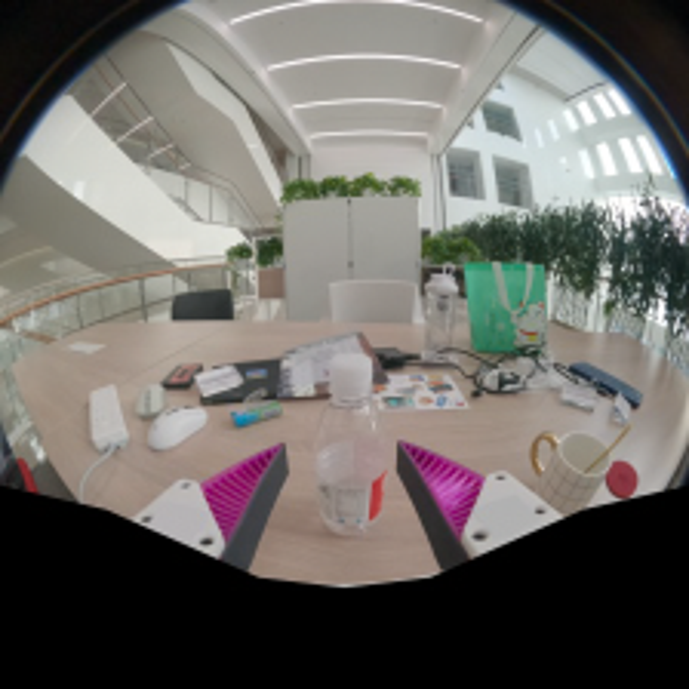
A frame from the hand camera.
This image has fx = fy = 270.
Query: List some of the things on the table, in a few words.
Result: bottles, a mug, a bag, a power strip, cables, papers
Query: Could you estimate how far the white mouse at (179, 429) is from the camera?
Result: In this image, the depth of the white mouse at (179, 429) is roughly 33.2 cm.
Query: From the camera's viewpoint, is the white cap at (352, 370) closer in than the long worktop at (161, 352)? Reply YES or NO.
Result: YES
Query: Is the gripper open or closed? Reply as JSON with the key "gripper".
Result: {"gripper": "open"}
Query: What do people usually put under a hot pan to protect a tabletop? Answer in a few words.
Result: a trivet or heatproof mat
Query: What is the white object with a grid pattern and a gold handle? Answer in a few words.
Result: a mug
